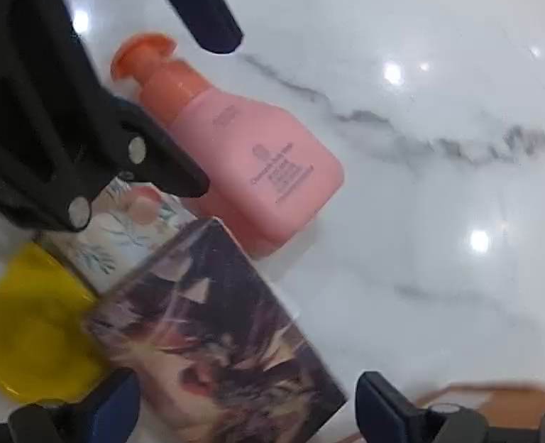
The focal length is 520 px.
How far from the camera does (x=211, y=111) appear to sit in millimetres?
197

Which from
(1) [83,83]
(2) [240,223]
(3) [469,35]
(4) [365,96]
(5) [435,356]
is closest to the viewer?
(1) [83,83]

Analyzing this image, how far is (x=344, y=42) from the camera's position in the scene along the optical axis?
267 millimetres

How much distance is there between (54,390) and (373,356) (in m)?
0.135

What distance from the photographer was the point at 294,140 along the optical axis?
7.77 inches

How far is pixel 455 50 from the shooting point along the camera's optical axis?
28.7cm

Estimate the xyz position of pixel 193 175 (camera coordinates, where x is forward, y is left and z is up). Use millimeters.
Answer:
(169, 25, 15)

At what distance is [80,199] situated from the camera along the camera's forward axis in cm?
11.3

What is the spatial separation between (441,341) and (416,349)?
0.014m

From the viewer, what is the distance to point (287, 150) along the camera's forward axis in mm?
196

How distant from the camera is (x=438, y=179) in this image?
26.0cm

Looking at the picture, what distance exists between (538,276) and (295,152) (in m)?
0.161

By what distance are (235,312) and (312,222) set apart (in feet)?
0.235

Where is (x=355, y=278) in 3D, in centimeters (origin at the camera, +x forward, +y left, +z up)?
(23.5, -3.7, -2.5)

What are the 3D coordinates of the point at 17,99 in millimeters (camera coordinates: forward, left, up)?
(93, 49, 24)

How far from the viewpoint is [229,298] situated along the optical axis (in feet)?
0.586

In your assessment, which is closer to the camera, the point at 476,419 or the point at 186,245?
the point at 476,419

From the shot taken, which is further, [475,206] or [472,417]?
[475,206]

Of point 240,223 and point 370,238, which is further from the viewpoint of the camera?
point 370,238

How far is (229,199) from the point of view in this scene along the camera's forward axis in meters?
0.192

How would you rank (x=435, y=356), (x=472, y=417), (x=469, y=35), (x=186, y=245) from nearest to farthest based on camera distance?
1. (x=472, y=417)
2. (x=186, y=245)
3. (x=435, y=356)
4. (x=469, y=35)

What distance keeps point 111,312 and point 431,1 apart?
0.838 ft

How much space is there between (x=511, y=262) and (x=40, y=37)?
0.243 metres
